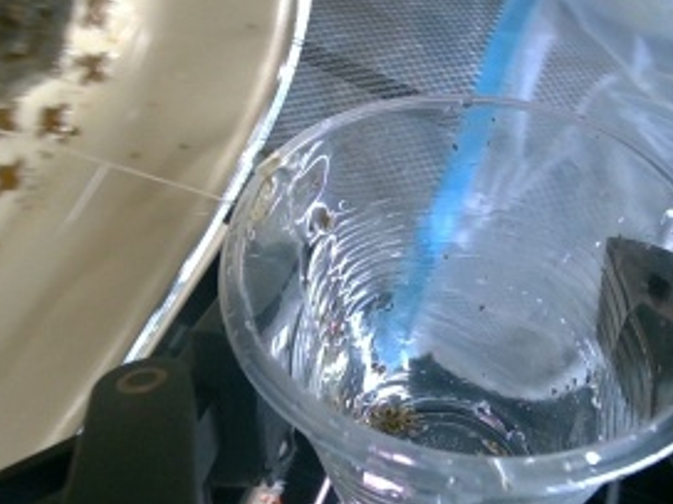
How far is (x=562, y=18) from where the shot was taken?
0.218m

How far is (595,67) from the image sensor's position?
216 mm

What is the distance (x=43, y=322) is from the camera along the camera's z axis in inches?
4.36

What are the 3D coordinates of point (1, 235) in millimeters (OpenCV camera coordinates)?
(-60, -3, 105)

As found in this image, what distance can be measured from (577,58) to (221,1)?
0.552 feet

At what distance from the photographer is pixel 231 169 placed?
12.2 centimetres

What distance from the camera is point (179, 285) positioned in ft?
0.386

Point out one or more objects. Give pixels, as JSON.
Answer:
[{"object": "cup", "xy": [481, 352]}]

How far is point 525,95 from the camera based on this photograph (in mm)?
217

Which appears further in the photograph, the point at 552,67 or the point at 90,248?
the point at 552,67

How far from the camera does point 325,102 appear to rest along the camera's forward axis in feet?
0.804

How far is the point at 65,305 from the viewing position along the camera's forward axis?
0.112 meters

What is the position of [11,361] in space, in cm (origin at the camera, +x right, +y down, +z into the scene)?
(-6.0, 2.0, 10.9)

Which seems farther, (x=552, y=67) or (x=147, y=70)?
(x=552, y=67)

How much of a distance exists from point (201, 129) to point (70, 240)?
0.034m

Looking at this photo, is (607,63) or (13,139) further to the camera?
(607,63)

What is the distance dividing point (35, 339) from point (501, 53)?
197 mm

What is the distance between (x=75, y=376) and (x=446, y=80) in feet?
0.619
